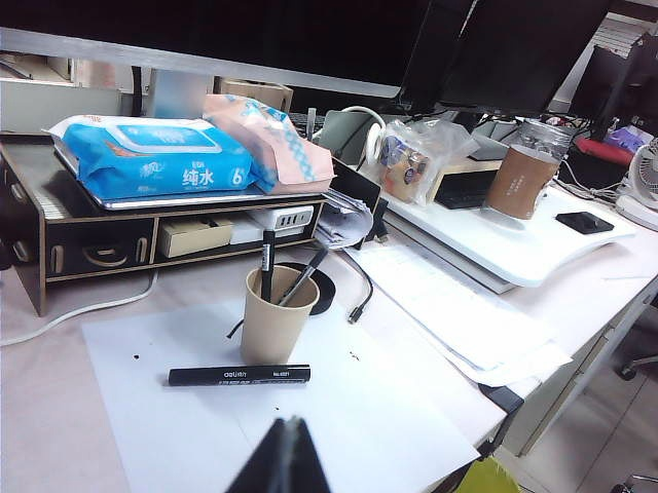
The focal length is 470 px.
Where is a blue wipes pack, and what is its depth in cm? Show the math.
Pixel: (129, 156)
Edge pixels: (75, 157), (251, 157)
Size in pixels = 251 - 75 = 176 px
Actual size ≈ 18.7 cm
Distance from the camera = focal length * actual size / size in pixels = 470 * 18.7 / 176 = 49.9 cm
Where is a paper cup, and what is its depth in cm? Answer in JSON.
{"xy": [272, 328], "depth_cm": 44.9}
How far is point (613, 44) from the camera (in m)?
2.146
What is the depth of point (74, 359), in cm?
43.2
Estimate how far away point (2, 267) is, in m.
0.508
